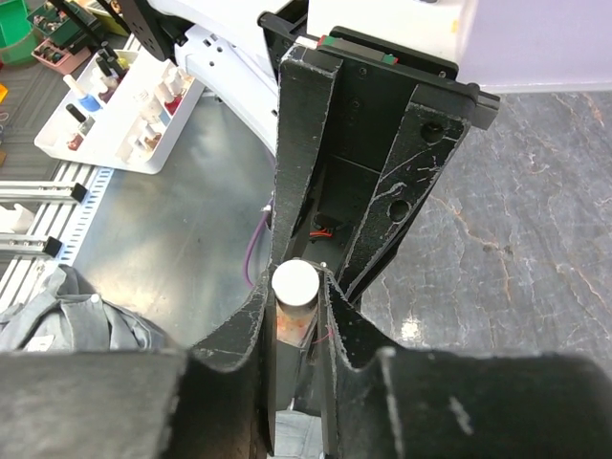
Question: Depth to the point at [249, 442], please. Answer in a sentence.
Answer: Along the camera's viewing axis, the point at [249, 442] is 0.067 m out.

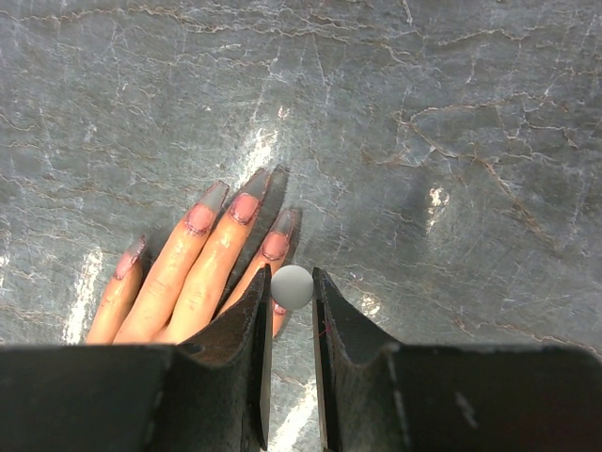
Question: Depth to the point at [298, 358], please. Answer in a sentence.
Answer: Along the camera's viewing axis, the point at [298, 358] is 0.190 m out.

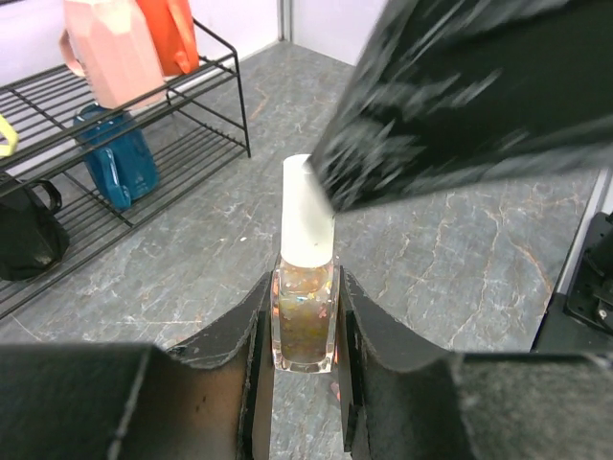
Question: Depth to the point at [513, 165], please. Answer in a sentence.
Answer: Along the camera's viewing axis, the point at [513, 165] is 0.061 m out.

